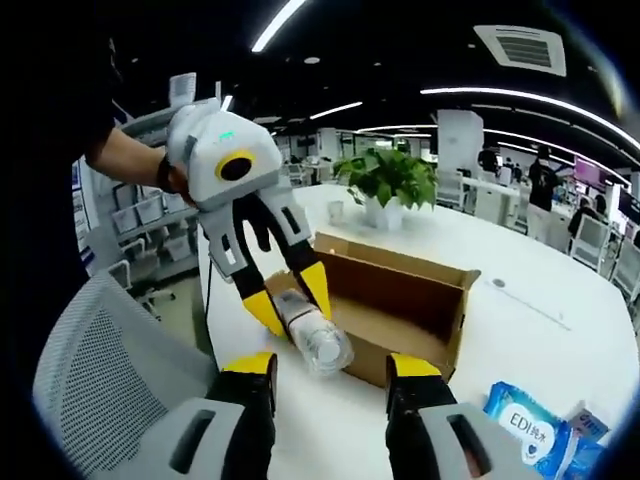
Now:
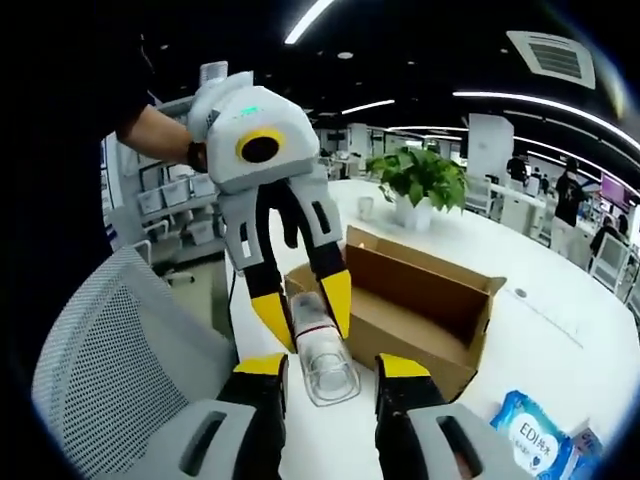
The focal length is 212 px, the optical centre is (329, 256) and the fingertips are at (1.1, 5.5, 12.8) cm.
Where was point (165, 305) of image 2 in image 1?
[143, 325]
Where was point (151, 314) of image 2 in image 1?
[130, 335]
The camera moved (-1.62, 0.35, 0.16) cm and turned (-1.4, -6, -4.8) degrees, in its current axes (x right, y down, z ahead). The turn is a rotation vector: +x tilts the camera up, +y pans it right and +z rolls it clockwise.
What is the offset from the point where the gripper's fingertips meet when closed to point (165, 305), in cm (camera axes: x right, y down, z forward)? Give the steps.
Match in image 1: (143, 325)
Lens distortion: too large to triangulate
Estimated depth ≈ 20.1 cm
Right of the camera ≈ -20.5 cm
Down from the camera ≈ 6.1 cm
From the fingertips = (right, down, depth) - fingertips = (-20.5, 6.1, 20.1) - (1.1, 5.5, 12.8) = (-21.6, 0.6, 7.3) cm
Is that point where the fingertips would close? no
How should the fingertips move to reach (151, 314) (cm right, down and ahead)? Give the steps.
Match in image 1: (130, 335)
Lens distortion: too large to triangulate
Estimated depth ≈ 17.3 cm
Right of the camera ≈ -20.5 cm
Down from the camera ≈ 6.6 cm
From the fingertips = (right, down, depth) - fingertips = (-20.5, 6.6, 17.3) - (1.1, 5.5, 12.8) = (-21.6, 1.1, 4.5) cm
Is that point where the fingertips would close? no
